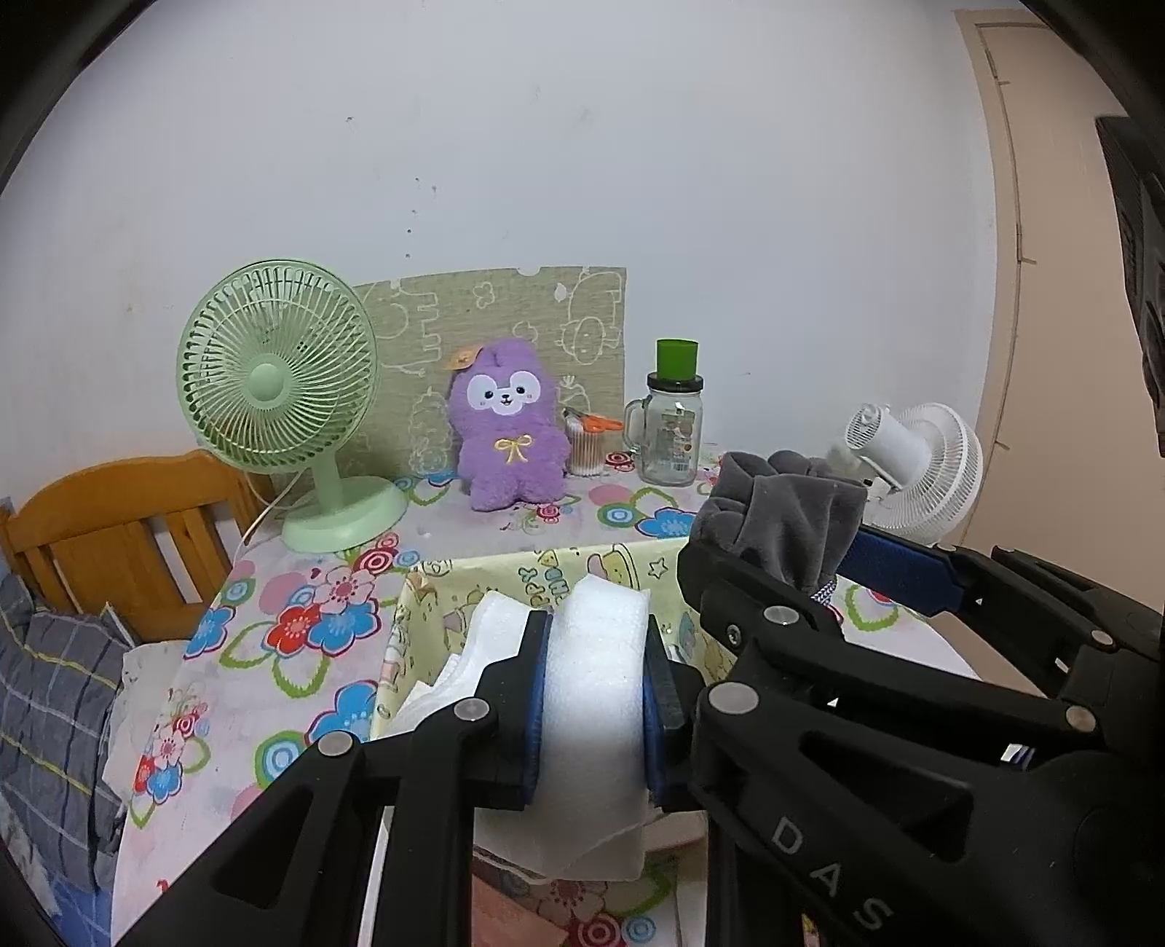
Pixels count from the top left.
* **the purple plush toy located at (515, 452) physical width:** 12.1 cm.
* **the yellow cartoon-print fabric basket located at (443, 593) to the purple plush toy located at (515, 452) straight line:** 26.7 cm.
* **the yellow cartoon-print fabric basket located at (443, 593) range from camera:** 27.5 cm.
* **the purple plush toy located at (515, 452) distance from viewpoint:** 51.3 cm.
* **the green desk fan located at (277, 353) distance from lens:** 31.0 cm.
